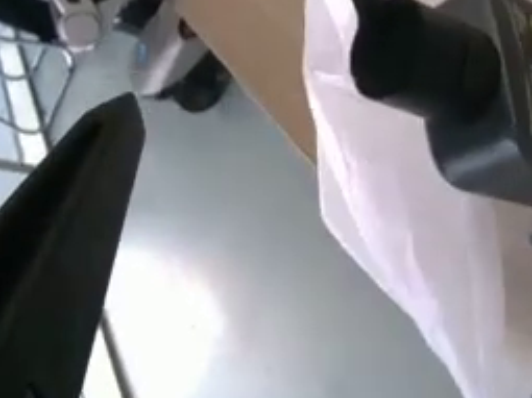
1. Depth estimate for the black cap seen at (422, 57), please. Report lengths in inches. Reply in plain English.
Relative to the camera, the black cap seen at (422, 57) sits at a depth of 7.1 in.
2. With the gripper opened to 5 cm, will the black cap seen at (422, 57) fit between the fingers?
Yes
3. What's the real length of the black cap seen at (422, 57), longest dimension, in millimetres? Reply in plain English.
In real life, the black cap seen at (422, 57) is about 43 mm long.
